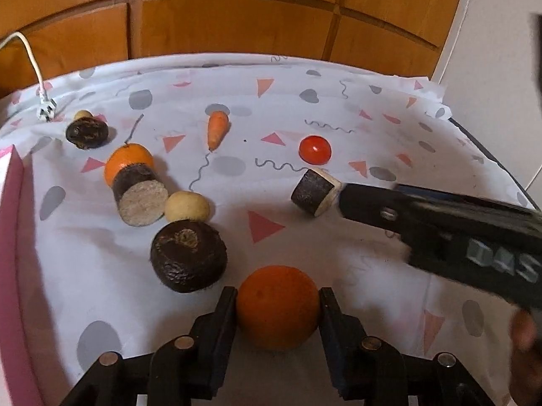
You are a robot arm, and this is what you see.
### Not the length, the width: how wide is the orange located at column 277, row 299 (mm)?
35 mm

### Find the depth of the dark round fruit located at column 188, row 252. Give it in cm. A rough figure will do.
13 cm

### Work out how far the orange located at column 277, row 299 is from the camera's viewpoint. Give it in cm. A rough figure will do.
10 cm

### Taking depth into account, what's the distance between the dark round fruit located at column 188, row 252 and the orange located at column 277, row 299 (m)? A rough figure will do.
0.06 m

